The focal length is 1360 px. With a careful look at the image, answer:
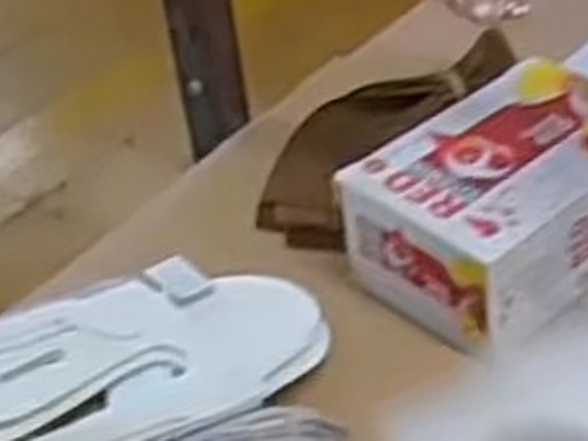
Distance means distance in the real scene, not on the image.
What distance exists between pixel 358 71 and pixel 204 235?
187 mm

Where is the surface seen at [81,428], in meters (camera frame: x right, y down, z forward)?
(-0.096, 0.095, 0.650)

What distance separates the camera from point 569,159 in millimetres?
674

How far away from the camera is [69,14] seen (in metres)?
2.426

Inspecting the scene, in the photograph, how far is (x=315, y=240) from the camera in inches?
29.67

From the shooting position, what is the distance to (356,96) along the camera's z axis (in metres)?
0.816

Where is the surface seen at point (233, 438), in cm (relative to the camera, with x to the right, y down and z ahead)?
(-2.4, 9.1, 58.4)

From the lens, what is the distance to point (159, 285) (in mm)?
734

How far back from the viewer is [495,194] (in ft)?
2.169

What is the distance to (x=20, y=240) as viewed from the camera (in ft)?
6.247

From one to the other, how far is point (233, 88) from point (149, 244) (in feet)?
0.376

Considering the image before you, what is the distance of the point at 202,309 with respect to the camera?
71.0 cm

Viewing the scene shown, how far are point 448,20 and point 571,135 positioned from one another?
0.269 meters

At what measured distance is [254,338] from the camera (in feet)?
2.247

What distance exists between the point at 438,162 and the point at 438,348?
0.094 meters

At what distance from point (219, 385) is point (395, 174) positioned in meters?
0.134

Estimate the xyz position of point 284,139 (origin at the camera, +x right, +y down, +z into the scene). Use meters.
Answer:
(-0.005, -0.048, 0.817)

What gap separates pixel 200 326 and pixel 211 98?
7.17 inches
